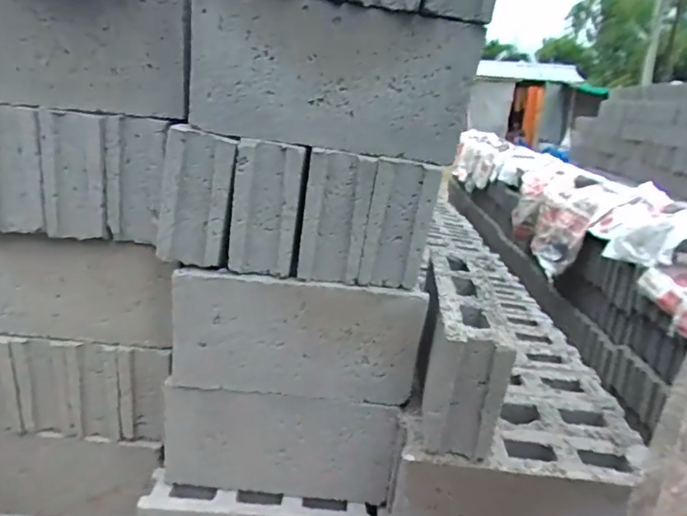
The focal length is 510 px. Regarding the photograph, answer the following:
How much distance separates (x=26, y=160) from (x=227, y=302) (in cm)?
39.0

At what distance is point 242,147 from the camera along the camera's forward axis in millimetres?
733

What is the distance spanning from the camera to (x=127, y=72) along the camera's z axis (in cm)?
77.3

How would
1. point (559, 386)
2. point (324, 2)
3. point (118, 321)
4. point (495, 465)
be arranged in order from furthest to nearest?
1. point (559, 386)
2. point (118, 321)
3. point (495, 465)
4. point (324, 2)

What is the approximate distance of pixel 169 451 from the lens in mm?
909

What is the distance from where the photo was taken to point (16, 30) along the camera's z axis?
75.2cm

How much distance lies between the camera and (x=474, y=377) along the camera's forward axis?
0.714 meters

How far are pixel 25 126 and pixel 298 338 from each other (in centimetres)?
53.7

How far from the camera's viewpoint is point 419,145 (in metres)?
0.758

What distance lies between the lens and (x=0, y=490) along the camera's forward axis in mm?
1045

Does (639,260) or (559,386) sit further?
(639,260)

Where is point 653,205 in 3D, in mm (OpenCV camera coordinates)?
(1494, -252, 2448)

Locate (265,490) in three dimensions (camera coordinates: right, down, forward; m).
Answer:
(-0.140, 0.418, 0.912)

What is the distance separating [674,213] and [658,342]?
58.7 centimetres

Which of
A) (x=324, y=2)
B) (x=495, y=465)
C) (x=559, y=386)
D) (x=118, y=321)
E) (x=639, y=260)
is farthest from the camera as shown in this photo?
(x=639, y=260)

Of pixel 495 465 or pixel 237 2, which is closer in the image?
pixel 237 2

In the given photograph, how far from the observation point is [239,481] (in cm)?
92.0

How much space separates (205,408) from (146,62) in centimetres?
56.7

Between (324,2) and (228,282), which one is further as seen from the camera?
(228,282)

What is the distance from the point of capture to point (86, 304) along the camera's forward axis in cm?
90.7

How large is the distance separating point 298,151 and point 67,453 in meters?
0.762

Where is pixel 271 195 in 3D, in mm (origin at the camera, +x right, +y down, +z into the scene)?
(-107, -93, 757)

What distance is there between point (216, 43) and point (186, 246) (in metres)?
0.298
